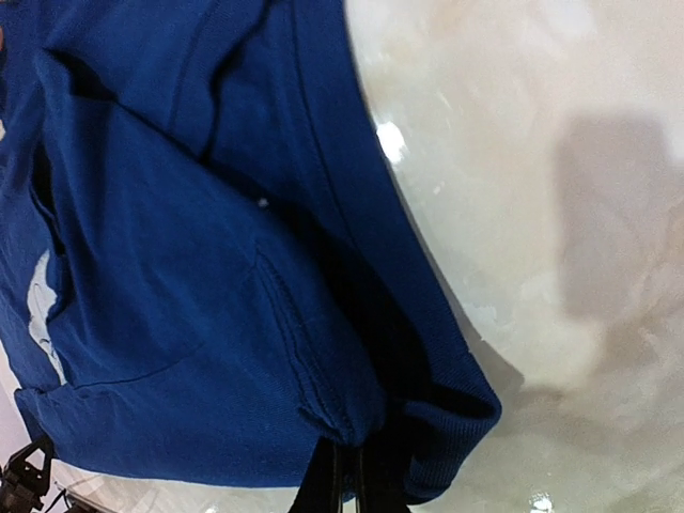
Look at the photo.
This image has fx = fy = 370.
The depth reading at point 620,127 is seventy-one millimetres.
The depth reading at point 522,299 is ninety-two millimetres.
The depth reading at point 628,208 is seventy-five millimetres.
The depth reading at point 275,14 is ninety-seven millimetres.
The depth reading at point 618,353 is eighty-three millimetres.
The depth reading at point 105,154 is one hundred forty-six millimetres.
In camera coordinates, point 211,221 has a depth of one hundred twenty-six millimetres.
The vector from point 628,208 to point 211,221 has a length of one hundred thirty-three millimetres.
